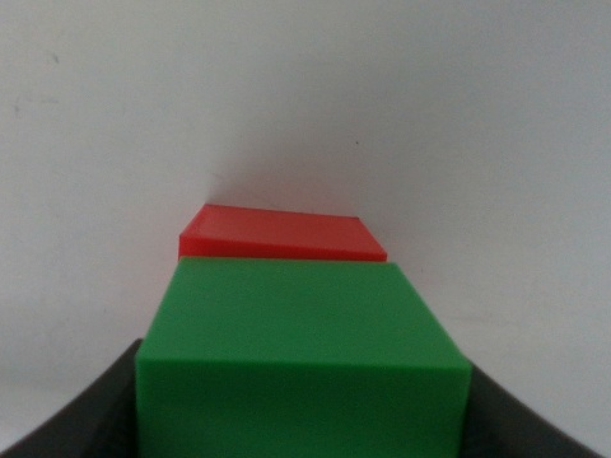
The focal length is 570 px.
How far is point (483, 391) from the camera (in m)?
0.09
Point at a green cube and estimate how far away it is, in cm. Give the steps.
Pixel: (301, 356)
Opposite edges: (136, 357), (462, 357)
Apparent span = 462 − 136 = 326 px
Actual span ≈ 5.5 cm
Distance = focal length × actual span / apparent span = 570 × 5.5 / 326 = 9.6 cm
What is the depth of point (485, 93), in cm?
17.4
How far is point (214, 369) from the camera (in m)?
0.09
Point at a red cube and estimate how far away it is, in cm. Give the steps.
Pixel: (281, 235)
Opposite edges: (184, 230), (372, 234)
Apparent span = √((372 − 184)² + (234 − 230)²) = 188 px
Actual span ≈ 5.4 cm
Distance = focal length × actual span / apparent span = 570 × 5.4 / 188 = 16.4 cm
